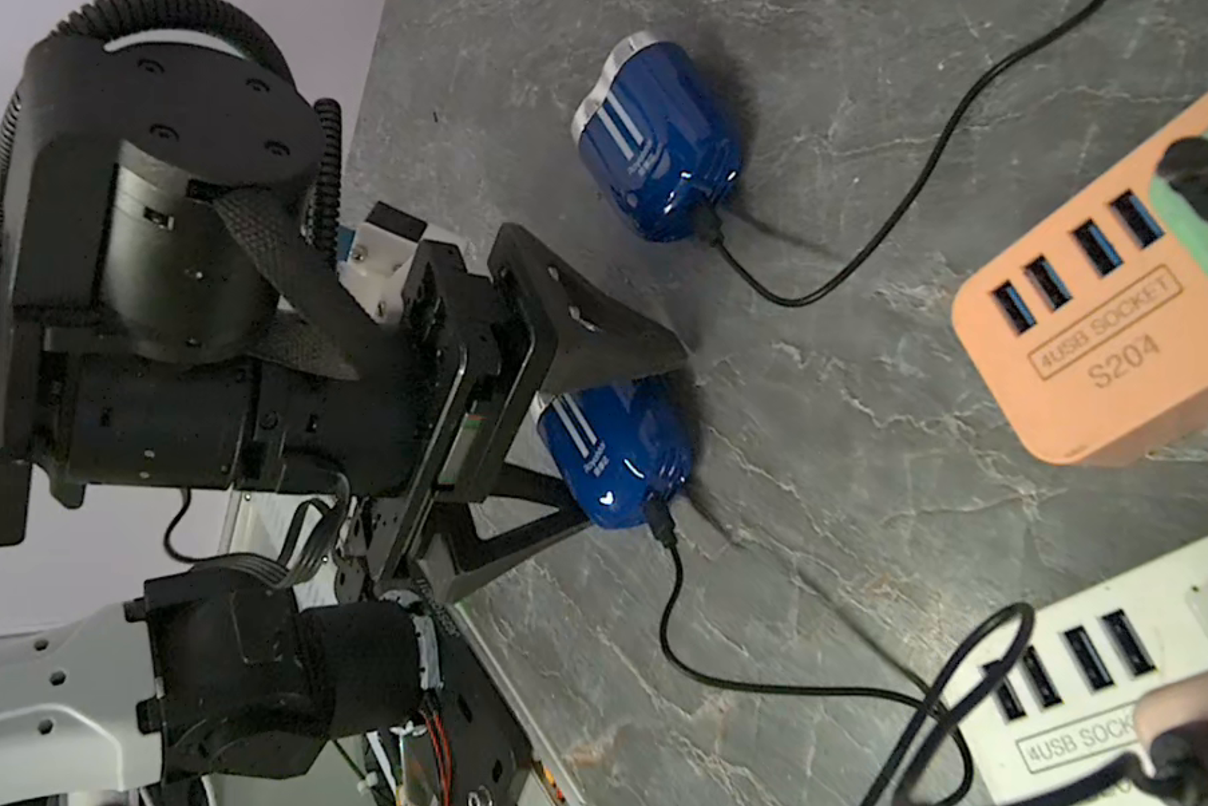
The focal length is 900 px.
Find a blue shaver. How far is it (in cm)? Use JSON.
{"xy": [653, 134], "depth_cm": 32.6}
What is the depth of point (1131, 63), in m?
0.230
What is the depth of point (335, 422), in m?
0.255
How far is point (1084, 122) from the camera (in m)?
0.238
